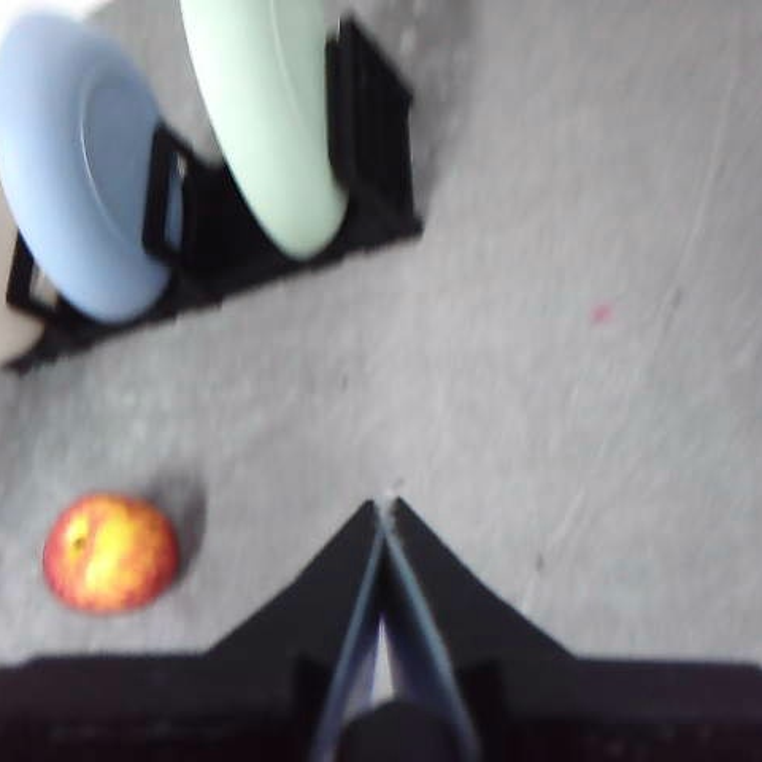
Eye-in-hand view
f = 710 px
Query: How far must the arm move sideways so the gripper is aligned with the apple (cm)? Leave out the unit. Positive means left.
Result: +15.9
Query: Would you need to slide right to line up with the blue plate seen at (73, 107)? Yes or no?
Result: No.
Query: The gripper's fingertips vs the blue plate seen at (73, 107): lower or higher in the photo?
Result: Lower.
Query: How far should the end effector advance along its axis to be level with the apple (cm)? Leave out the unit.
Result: 23.7
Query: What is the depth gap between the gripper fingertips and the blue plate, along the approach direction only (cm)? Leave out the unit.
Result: 32.8
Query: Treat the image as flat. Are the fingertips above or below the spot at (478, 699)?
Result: Above.
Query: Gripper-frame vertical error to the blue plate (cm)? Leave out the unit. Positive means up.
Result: +6.8
